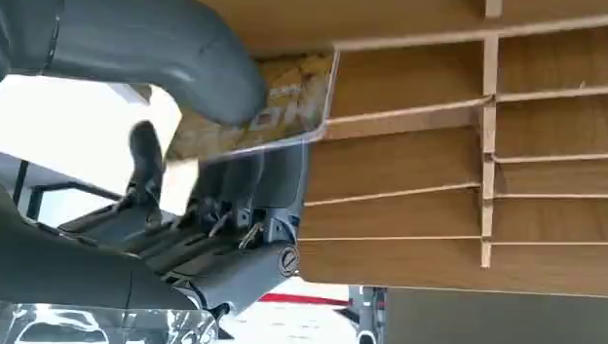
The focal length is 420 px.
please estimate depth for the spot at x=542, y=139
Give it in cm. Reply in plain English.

The camera sees the spot at x=542, y=139 at a depth of 15.0 centimetres.

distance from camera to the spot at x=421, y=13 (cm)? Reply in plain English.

The scene depth at the spot at x=421, y=13 is 12.3 centimetres.

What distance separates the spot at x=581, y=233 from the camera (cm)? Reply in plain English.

The spot at x=581, y=233 appears at a camera distance of 18.0 centimetres.

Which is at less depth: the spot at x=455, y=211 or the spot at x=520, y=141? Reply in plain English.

The nearer to the camera, of the spot at x=455, y=211 and the spot at x=520, y=141, is the spot at x=520, y=141.

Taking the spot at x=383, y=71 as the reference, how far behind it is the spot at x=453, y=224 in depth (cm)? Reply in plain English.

Relative to the spot at x=383, y=71, the spot at x=453, y=224 is further back by 4.5 centimetres.

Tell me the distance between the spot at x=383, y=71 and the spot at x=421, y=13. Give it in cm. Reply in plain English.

In the real scene, the spot at x=383, y=71 and the spot at x=421, y=13 are separated by 3.0 centimetres, point to point.

